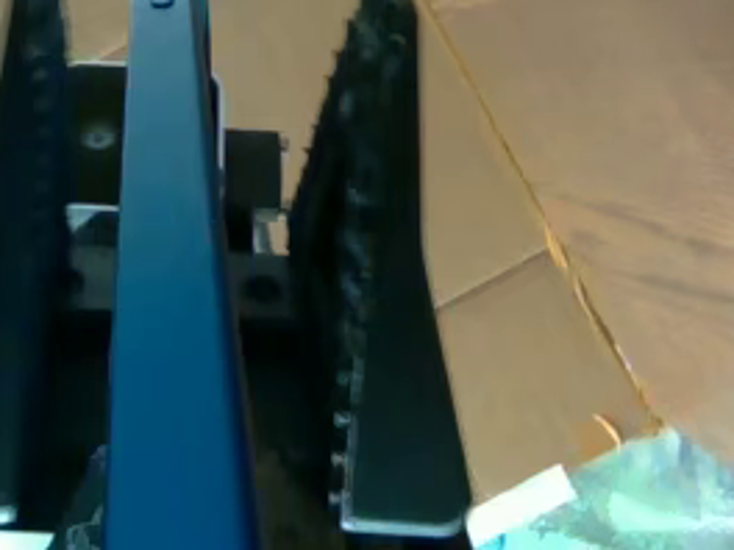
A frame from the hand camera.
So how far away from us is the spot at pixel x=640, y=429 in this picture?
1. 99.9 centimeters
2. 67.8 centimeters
1. 99.9 centimeters

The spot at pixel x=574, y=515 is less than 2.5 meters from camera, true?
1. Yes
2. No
1. Yes

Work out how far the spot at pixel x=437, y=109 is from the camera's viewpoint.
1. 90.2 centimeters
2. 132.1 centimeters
1. 90.2 centimeters

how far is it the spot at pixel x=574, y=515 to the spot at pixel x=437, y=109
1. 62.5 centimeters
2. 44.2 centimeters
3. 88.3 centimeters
2. 44.2 centimeters

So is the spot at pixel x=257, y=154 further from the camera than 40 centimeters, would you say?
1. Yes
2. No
2. No

